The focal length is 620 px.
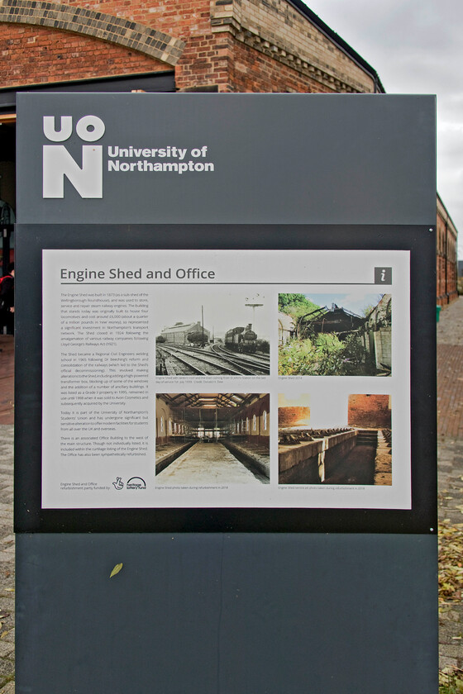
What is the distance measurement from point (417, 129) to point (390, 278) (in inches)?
22.3

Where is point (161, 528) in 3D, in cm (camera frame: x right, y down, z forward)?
(-26, 68, 234)

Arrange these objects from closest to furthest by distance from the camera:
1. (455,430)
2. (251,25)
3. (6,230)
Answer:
(455,430), (251,25), (6,230)

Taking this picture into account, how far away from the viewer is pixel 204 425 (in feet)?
7.56

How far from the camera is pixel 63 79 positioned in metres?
11.0

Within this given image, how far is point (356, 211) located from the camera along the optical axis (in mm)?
2336

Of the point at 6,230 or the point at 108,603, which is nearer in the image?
the point at 108,603

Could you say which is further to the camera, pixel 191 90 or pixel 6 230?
pixel 6 230

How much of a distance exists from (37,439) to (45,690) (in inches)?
37.8

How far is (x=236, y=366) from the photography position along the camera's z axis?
7.53 ft

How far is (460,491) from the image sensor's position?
20.4ft

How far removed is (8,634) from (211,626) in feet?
6.13

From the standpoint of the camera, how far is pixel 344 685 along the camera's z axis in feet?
7.70

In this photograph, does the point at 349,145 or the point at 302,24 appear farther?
the point at 302,24

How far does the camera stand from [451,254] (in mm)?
71125

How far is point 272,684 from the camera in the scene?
7.70 ft

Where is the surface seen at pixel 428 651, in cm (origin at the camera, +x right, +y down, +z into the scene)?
(74, 115, 235)

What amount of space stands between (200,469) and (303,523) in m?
0.44

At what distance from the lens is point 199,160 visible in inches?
92.3

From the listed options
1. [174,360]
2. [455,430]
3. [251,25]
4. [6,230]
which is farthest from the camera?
[6,230]

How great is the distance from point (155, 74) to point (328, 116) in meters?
9.14

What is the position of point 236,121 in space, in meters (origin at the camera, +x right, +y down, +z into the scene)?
(0.02, -0.85, 2.34)

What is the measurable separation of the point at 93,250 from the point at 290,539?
1308 millimetres
